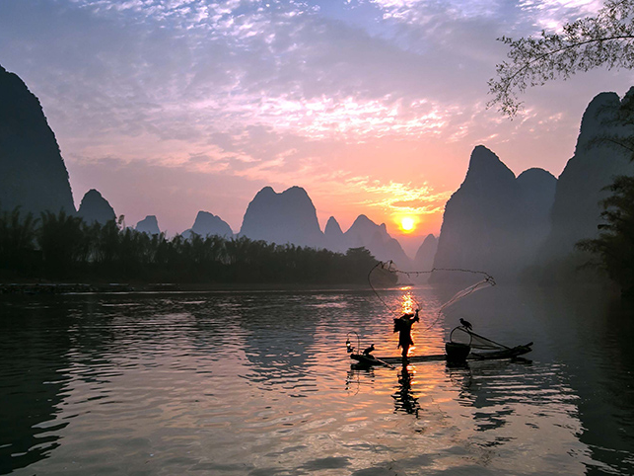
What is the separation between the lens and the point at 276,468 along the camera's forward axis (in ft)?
26.8

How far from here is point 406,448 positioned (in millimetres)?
9192

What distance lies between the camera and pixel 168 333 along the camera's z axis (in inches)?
1113

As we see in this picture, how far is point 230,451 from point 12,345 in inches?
741

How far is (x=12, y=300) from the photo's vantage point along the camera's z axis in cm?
5294

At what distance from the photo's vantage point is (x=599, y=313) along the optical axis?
142ft

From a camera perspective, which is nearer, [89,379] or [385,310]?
[89,379]

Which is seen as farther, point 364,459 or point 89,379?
point 89,379

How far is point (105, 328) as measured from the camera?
30.5 metres

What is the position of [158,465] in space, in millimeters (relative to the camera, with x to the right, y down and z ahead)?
(-2711, 3885, 8342)

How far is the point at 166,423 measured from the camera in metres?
10.9

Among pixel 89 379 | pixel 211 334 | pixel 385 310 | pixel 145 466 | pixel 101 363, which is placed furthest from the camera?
pixel 385 310

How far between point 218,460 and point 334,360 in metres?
11.3

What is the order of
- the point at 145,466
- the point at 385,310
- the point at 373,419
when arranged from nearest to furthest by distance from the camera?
1. the point at 145,466
2. the point at 373,419
3. the point at 385,310

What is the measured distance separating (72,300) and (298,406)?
5203 cm

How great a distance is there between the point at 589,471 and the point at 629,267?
5418 cm

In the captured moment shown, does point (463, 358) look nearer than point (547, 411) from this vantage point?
No

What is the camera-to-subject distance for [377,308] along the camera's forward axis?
53.4 m

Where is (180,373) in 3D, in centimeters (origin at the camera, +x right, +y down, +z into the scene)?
(-463, 462, 1662)

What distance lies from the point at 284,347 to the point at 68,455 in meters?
14.7

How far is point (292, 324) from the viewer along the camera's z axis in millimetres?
33701

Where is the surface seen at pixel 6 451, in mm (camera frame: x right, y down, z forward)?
(-5732, 3942, 9072)

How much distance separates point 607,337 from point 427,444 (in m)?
22.3
